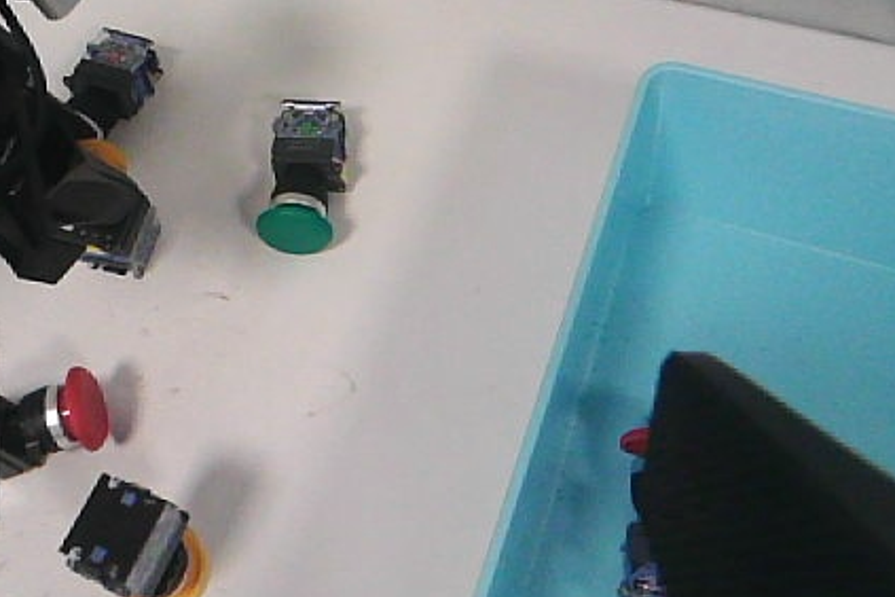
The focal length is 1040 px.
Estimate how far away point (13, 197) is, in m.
0.399
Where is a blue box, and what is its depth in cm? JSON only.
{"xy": [805, 240], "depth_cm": 48.9}
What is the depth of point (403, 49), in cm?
59.5
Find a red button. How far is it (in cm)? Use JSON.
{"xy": [85, 422], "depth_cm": 45.9}
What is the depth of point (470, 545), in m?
0.446
